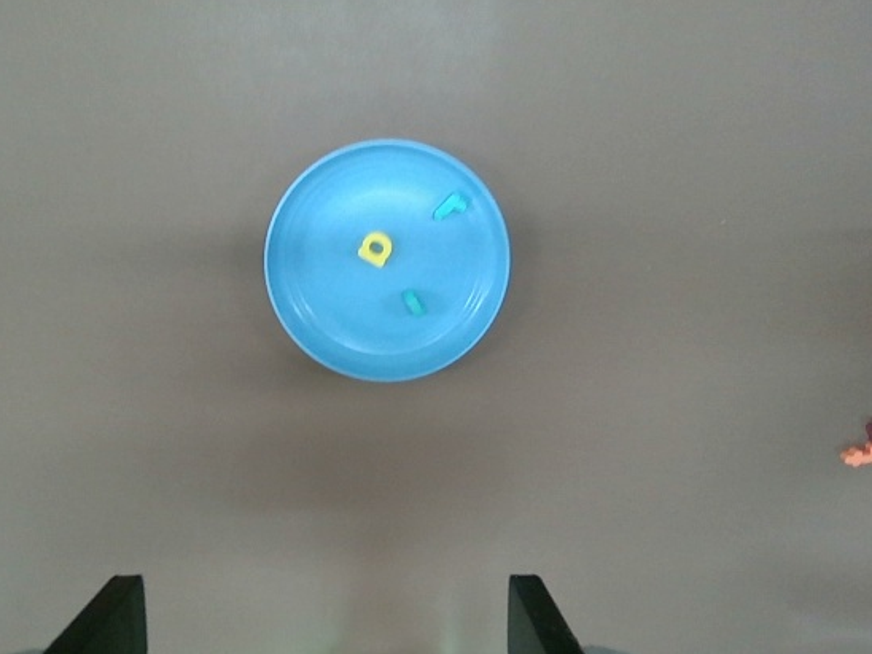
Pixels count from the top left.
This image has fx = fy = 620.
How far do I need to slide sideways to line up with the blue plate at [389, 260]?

right by 2.7 centimeters

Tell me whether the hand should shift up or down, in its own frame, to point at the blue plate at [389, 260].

up

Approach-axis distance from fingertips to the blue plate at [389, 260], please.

36.0 centimeters

